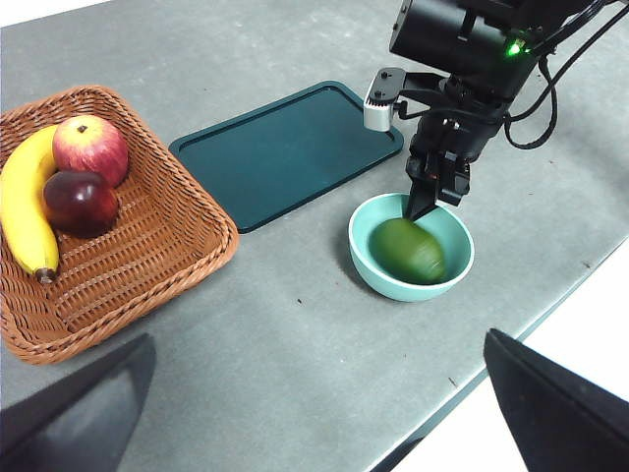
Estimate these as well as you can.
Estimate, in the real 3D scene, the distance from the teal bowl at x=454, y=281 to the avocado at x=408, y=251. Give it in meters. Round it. 0.05
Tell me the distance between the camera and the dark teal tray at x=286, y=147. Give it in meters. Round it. 0.56
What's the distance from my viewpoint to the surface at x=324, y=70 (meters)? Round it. 0.67
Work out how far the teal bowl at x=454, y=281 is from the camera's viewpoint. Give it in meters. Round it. 0.40
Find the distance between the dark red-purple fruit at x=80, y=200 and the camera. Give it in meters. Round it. 0.41
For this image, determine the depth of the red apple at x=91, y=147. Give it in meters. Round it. 0.44
